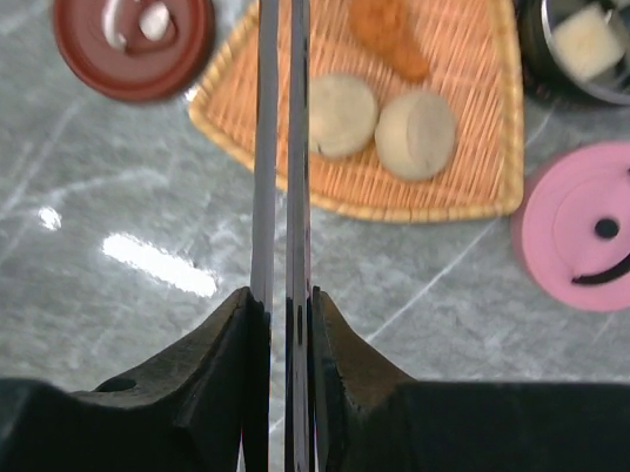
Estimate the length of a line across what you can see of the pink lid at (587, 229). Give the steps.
Real span ≈ 11.8 cm
Endpoints: (587, 147), (587, 309)
Span in pixels = 309 - 147 = 162 px
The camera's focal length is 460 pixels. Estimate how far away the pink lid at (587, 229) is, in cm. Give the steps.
Distance from the camera = focal length × real span / span in pixels = 460 × 11.8 / 162 = 33.5 cm
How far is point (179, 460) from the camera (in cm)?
6.1
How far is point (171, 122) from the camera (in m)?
0.35
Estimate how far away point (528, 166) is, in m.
0.34
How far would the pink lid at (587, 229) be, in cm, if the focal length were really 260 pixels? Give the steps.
Distance from the camera = focal length × real span / span in pixels = 260 × 11.8 / 162 = 18.9 cm
